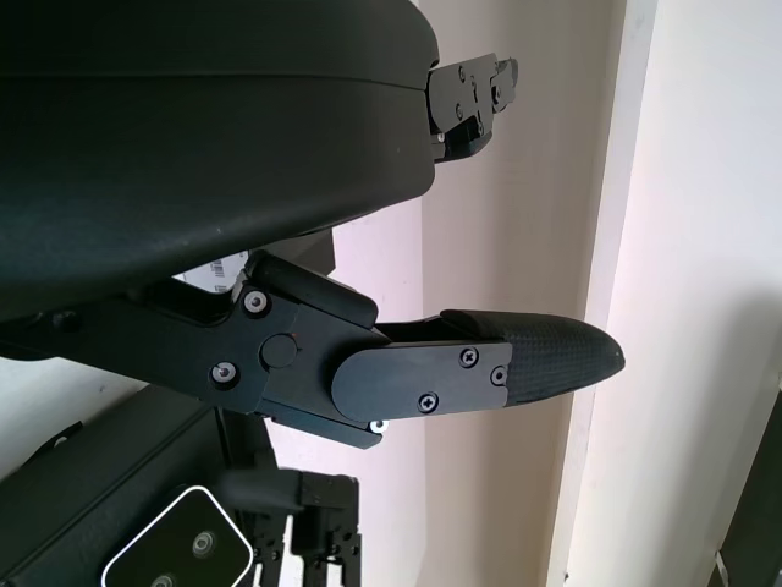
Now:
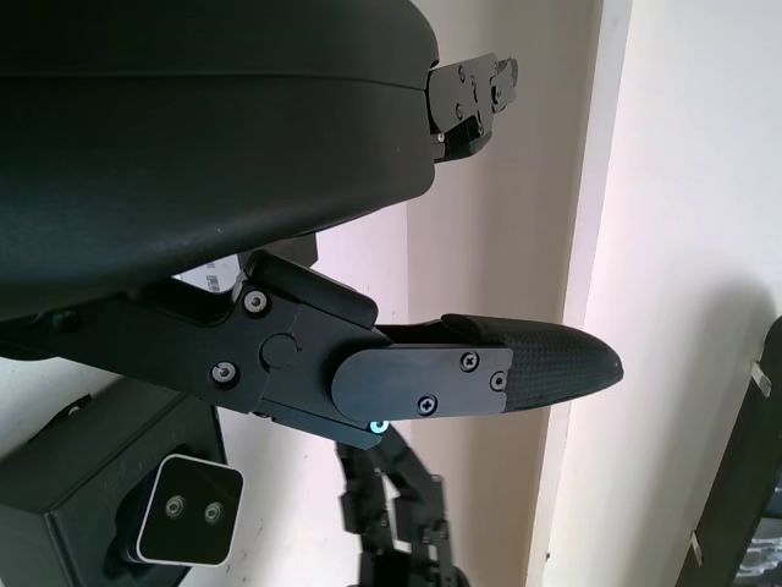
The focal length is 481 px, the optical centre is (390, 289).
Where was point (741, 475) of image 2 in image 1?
[770, 494]
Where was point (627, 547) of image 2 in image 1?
[646, 568]
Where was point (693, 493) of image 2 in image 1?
[717, 512]
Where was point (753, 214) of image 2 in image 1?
out of view
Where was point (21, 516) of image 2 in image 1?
out of view
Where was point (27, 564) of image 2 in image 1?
out of view
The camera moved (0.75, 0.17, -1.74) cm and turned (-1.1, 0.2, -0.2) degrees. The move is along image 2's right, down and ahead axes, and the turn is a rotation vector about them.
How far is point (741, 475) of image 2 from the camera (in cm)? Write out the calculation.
In image 1: (770, 494)
Lens distortion: small
Without the rotation = (770, 494) rotated by (1.1, -0.2, 0.2) degrees = (764, 484)
Shift in x = 764 - 741 = 23 px
Pixels from centre = 764 - 390 = 374 px
Depth = (focal length · move right - pixels from centre · move ahead) / shift = (481 · 0.75 - 374 · (-1.74)) / 23 = (360.75 - (-650.76)) / 23 = 1011.51 / 23 = 44.0 cm
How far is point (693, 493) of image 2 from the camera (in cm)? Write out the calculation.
In image 1: (717, 512)
Lens distortion: small
Without the rotation = (717, 512) rotated by (1.1, -0.2, 0.2) degrees = (711, 501)
Shift in x = 711 - 693 = 18 px
Pixels from centre = 711 - 390 = 321 px
Depth = (focal length · move right - pixels from centre · move ahead) / shift = (481 · 0.75 - 321 · (-1.74)) / 18 = (360.75 - (-558.54)) / 18 = 919.29 / 18 = 51.1 cm
